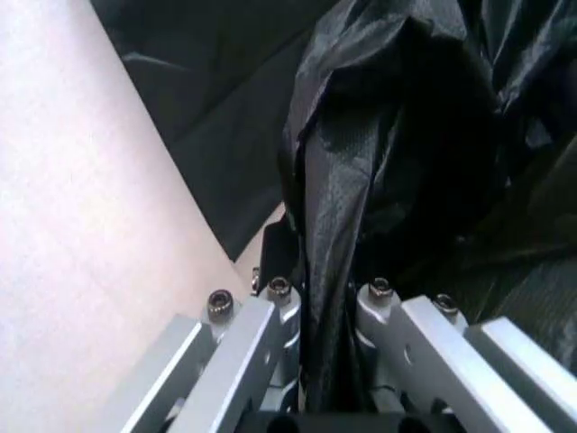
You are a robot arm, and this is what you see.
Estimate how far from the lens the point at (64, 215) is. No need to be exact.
25 centimeters
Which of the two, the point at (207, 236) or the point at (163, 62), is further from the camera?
the point at (207, 236)
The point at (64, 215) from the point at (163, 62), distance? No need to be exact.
13 centimeters
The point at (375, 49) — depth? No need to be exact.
10 centimeters
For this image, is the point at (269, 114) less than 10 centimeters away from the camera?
nope
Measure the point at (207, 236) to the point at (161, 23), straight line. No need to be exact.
18 centimeters
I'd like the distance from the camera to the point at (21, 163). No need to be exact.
22 centimeters
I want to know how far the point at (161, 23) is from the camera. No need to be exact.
22 centimeters
